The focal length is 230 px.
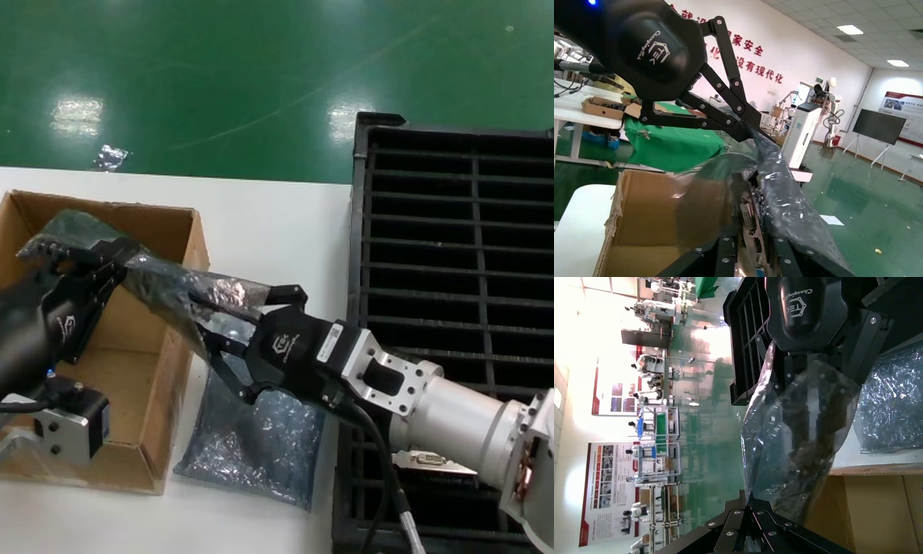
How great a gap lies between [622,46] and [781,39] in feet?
22.427

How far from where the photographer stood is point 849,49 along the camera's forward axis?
6.688 m

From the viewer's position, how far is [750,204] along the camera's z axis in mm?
151

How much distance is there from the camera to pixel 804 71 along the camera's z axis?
684.7cm

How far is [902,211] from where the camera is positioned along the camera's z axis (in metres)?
3.628

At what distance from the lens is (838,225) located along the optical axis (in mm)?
2533

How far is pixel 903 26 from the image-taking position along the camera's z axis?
4598 millimetres

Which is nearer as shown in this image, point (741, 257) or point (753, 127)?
point (741, 257)

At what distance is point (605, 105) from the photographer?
1.347m

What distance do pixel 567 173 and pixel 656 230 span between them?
1895 millimetres

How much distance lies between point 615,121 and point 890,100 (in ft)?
25.050

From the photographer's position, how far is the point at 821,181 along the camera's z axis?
386.0 centimetres

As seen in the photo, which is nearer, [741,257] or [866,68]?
[741,257]

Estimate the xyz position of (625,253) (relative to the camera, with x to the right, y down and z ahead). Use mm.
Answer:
(-229, 228, 450)

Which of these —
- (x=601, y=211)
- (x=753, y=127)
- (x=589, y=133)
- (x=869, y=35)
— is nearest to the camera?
(x=753, y=127)

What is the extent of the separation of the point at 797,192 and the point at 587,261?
46.1cm

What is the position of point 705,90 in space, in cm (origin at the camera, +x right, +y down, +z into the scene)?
(-90.1, -130.1, 593.2)

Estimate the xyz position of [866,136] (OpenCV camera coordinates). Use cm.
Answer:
(388.9, -10.7, 687.0)

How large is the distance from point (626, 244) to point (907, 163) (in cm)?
730.8

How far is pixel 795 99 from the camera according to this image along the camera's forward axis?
6.698 metres

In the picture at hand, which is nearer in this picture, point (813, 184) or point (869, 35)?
point (813, 184)

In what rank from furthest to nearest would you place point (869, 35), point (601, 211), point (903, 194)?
point (869, 35) > point (903, 194) > point (601, 211)

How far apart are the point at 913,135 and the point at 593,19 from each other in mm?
7562
